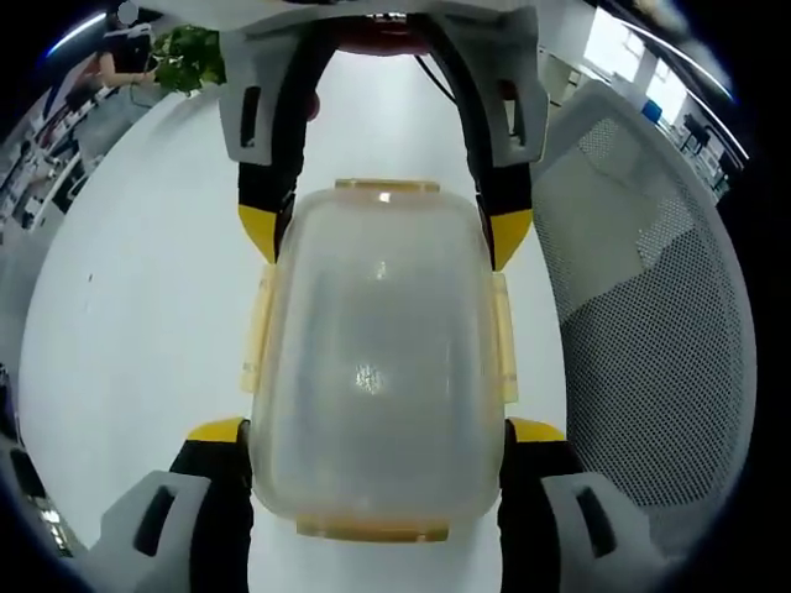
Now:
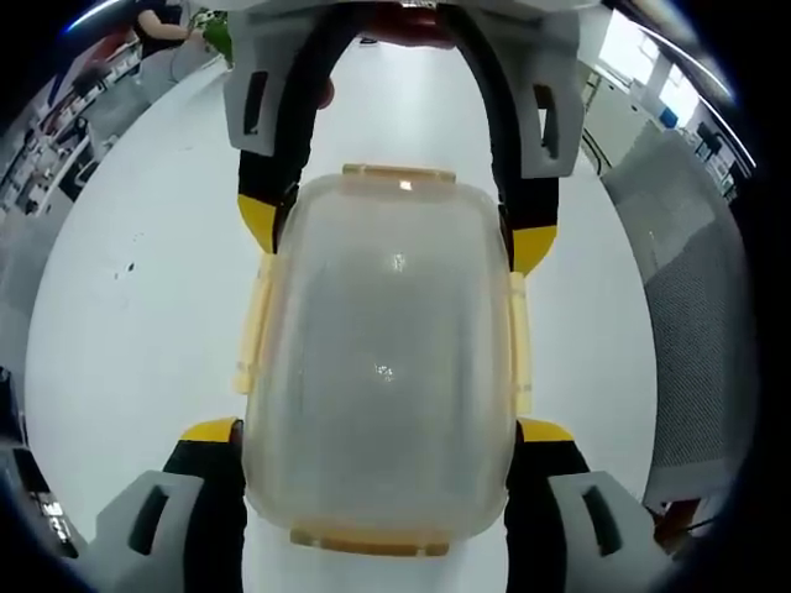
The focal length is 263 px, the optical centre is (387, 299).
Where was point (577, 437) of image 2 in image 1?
hidden
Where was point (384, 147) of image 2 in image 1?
hidden
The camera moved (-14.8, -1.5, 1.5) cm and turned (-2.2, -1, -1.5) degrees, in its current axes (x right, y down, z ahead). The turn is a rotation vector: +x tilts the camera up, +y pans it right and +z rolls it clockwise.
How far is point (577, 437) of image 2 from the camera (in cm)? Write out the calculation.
Same point in image 1: hidden, so can't triangulate
Depth by eye ≈ 13.7 cm
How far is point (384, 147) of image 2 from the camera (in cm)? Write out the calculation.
Same point in image 1: hidden, so can't triangulate
Depth by eye ≈ 23.4 cm
